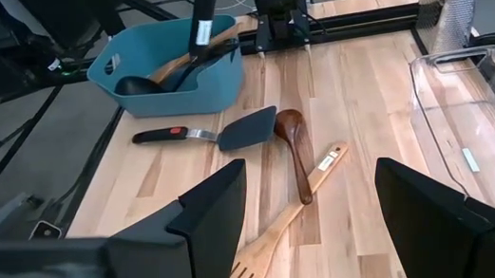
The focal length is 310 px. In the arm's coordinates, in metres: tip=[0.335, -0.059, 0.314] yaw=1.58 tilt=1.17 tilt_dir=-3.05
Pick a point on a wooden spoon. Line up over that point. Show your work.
Wooden spoon: at (291, 124)
Where the gripper would land: below the picture
Gap right in the picture ≈ -0.060 m
Gap up in the picture ≈ 0.313 m
Picture right, in the arm's axes = (cos(yaw), sin(yaw)) = (cos(1.58), sin(1.58)) = (-0.009, 1.000)
Picture up, in the arm's axes = (-sin(yaw), cos(yaw)) = (-1.000, -0.009)
Move = gap right · picture right + gap up · picture up = -0.060 · (-0.009, 1.000) + 0.313 · (-1.000, -0.009) = (-0.312, -0.063) m
Goal = tip + move = (0.335, -0.059) + (-0.312, -0.063) = (0.023, -0.122) m
Length of the move = √((-0.312)² + (-0.063)²) = 0.318 m
Already lined up (within 0.02 m)? 0.318 ≥ 0.02, so no
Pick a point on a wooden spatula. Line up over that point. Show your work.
Wooden spatula: at (255, 255)
Where the gripper would land: below the picture
Gap right in the picture ≈ -0.113 m
Gap up in the picture ≈ 0.097 m
Picture right, in the arm's axes = (cos(yaw), sin(yaw)) = (cos(1.58), sin(1.58)) = (-0.009, 1.000)
Picture up, in the arm's axes = (-sin(yaw), cos(yaw)) = (-1.000, -0.009)
Move = gap right · picture right + gap up · picture up = -0.113 · (-0.009, 1.000) + 0.097 · (-1.000, -0.009) = (-0.096, -0.114) m
Goal = tip + move = (0.335, -0.059) + (-0.096, -0.114) = (0.239, -0.173) m
Length of the move = √((-0.096)² + (-0.114)²) = 0.149 m
Already lined up (within 0.02 m)? 0.149 ≥ 0.02, so no
